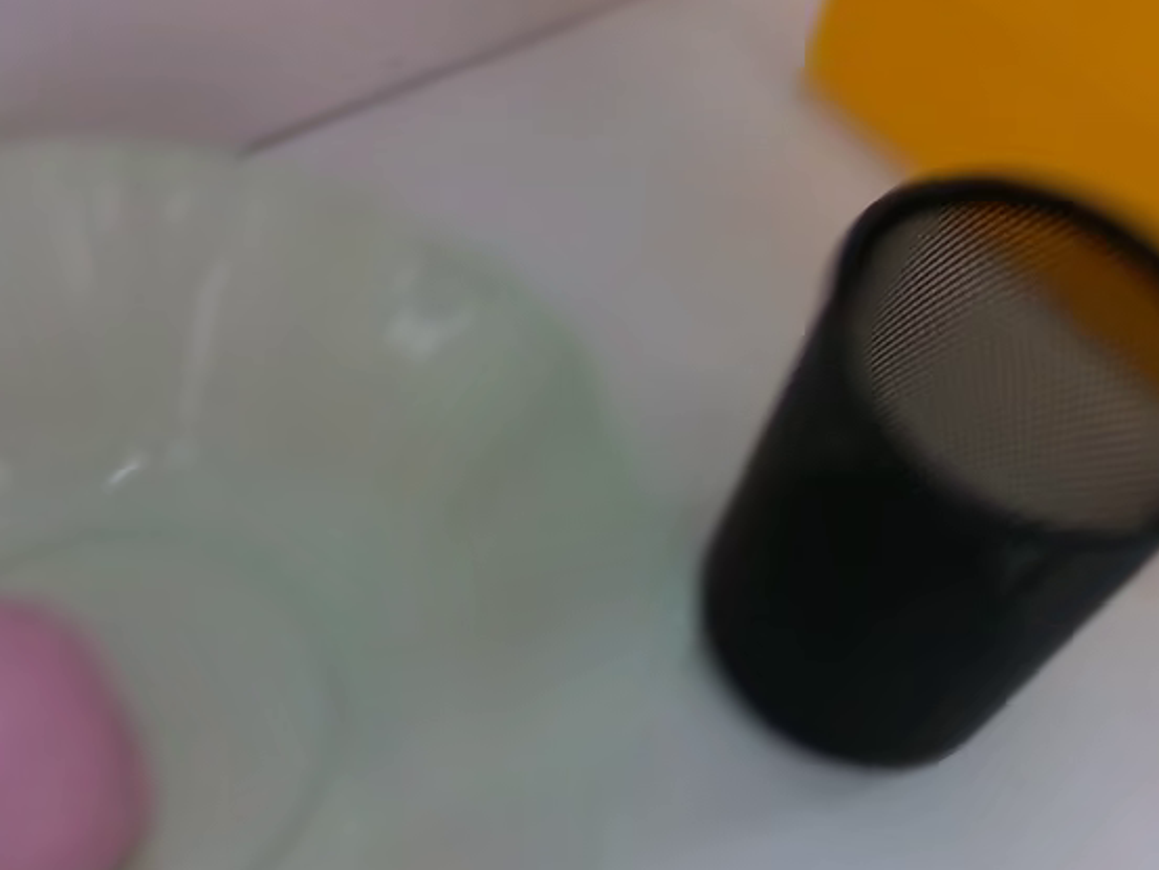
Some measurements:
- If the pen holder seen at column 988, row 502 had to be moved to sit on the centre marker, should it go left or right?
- left
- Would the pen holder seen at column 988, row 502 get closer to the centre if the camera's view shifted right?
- yes
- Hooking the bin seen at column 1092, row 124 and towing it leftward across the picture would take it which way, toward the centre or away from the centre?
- toward the centre
